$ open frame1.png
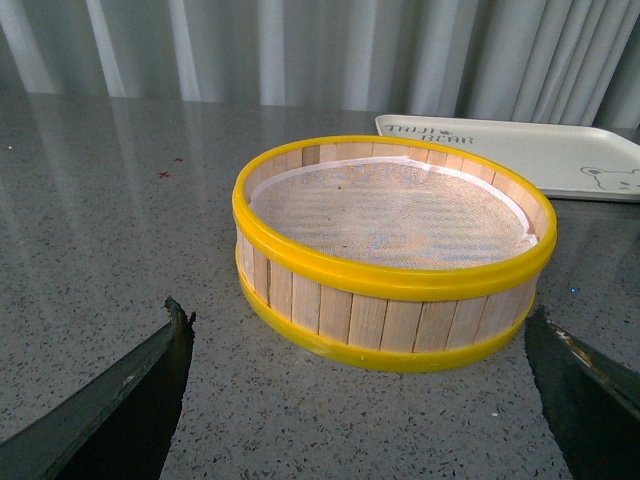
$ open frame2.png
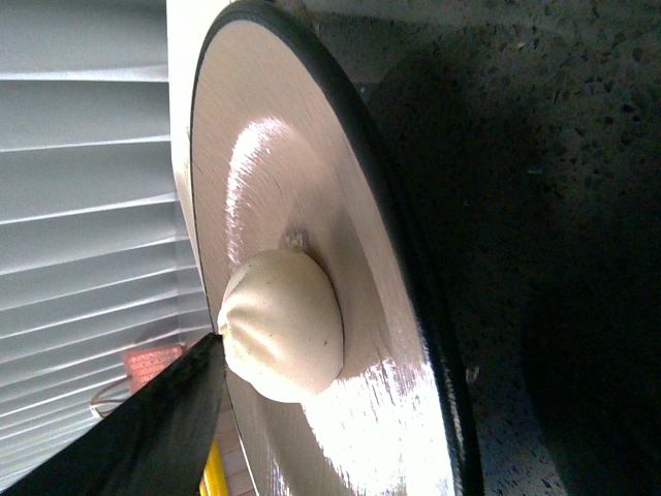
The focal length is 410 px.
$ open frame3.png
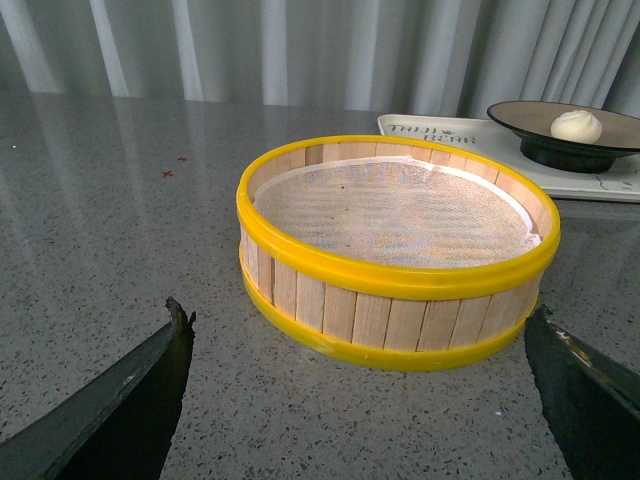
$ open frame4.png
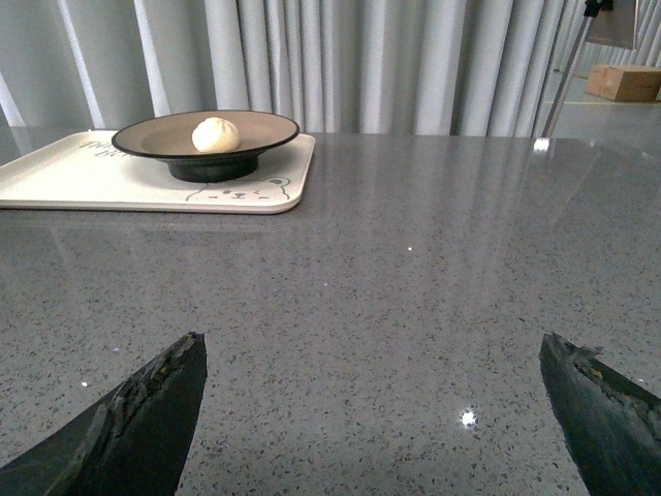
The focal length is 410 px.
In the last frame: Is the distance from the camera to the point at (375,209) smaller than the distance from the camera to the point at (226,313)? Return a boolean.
false
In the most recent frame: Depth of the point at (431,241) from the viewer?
around 376 mm
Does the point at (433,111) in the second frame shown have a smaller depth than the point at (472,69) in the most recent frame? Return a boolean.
true
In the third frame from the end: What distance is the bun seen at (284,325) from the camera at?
around 129 mm
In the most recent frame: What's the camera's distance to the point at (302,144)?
around 634 mm
